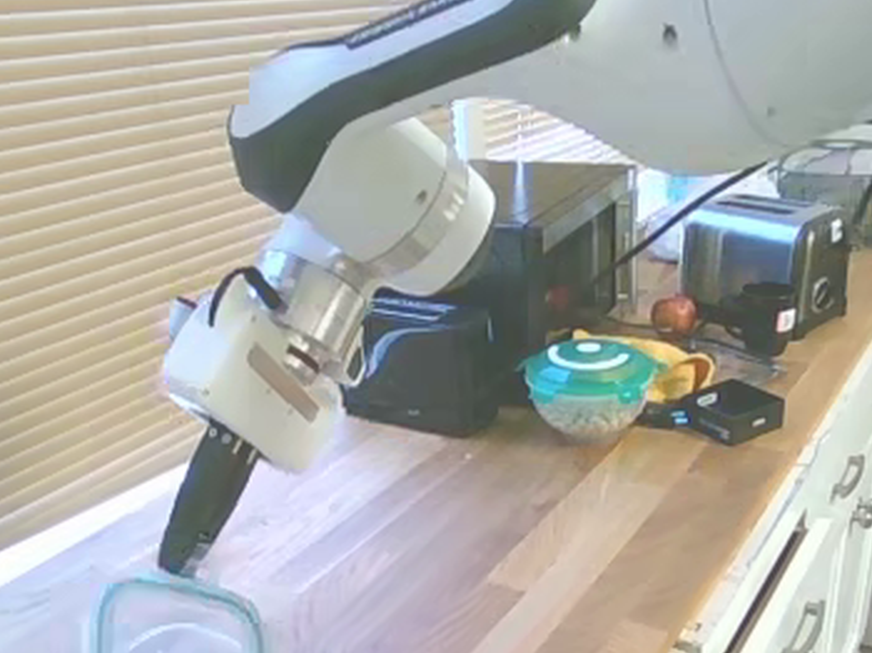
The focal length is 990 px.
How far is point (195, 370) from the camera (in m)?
0.602
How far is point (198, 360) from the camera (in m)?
0.604
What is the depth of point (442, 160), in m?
0.623
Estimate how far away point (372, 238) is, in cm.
61.1
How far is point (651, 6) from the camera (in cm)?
46.0
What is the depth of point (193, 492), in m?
0.674
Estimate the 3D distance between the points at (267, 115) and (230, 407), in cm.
18.3
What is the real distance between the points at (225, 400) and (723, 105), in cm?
34.8
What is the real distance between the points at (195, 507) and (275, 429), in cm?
7.9
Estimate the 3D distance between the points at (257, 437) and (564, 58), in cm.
34.0
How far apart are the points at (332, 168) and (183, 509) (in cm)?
25.7
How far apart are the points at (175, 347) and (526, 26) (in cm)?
28.7
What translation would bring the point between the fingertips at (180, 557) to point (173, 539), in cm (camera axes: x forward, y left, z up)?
-0.6, 0.3, 1.3
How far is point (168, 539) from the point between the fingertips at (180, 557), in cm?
1.5
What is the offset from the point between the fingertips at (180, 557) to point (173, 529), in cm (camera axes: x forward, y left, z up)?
-0.6, 0.3, 1.9
